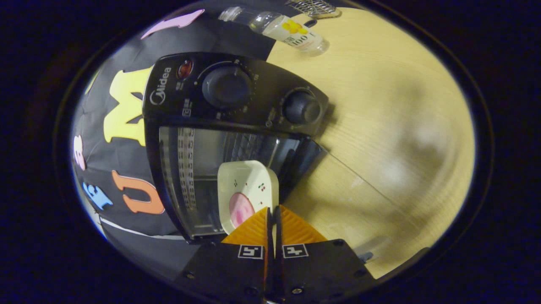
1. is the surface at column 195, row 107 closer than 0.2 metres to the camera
Yep
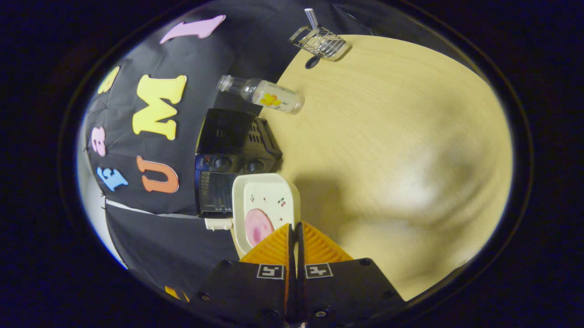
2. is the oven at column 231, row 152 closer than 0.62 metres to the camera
Yep
